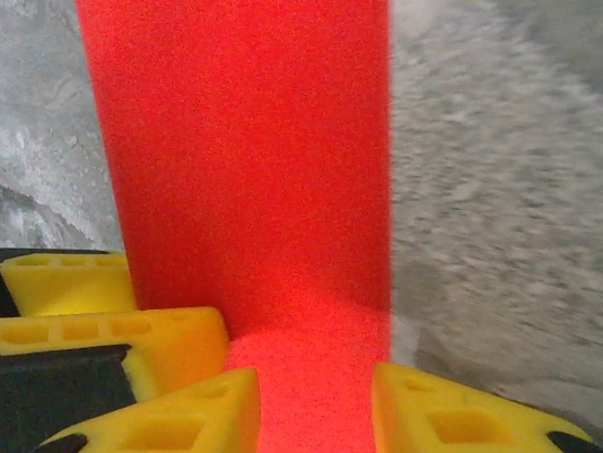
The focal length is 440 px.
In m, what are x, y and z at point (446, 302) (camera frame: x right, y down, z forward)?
(0.029, 0.015, 0.087)

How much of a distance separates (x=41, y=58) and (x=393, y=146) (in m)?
0.193

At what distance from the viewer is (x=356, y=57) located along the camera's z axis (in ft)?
0.283

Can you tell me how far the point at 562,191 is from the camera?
0.067m

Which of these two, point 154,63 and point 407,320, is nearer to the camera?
point 407,320

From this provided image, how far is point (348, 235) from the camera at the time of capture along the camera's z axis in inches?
3.93

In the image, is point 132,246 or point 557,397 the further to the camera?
point 132,246

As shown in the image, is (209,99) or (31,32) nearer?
(209,99)

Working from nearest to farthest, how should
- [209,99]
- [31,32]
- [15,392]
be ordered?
[15,392] → [209,99] → [31,32]

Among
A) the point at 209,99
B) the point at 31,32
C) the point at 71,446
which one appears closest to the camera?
the point at 71,446

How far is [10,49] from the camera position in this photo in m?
0.230

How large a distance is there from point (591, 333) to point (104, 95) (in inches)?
5.29

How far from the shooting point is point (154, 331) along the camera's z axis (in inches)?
4.48

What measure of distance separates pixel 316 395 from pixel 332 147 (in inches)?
2.69

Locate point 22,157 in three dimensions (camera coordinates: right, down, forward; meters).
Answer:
(-0.169, -0.042, 0.267)

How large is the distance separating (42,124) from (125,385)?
18.0 cm

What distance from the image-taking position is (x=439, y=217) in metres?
0.083

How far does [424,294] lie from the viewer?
90mm

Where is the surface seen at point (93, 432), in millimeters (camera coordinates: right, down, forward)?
(-31, 31, 66)

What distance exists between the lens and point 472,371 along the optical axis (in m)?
0.087

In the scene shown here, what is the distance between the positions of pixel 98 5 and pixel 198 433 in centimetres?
11.3

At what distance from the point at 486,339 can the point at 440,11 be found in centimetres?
6.0

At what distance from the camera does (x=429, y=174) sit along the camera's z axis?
0.082m
